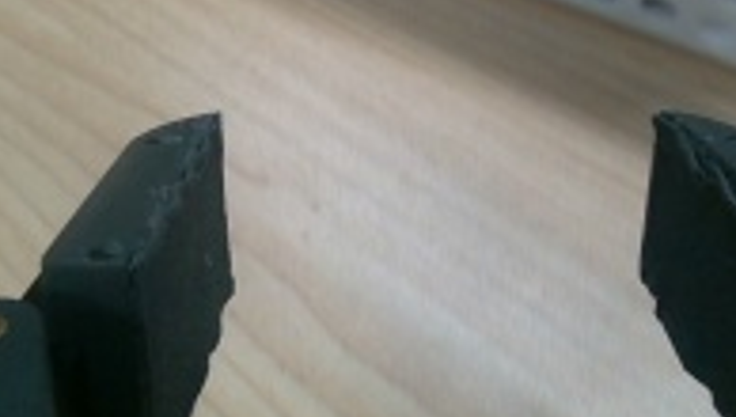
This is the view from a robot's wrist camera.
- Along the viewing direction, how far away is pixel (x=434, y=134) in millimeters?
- 198 millimetres
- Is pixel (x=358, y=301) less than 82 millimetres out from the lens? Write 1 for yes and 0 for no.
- 0
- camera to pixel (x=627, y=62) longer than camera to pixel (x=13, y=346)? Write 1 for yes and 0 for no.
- 1
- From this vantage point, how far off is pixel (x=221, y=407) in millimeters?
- 179 millimetres
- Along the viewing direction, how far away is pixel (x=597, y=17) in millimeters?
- 205 millimetres
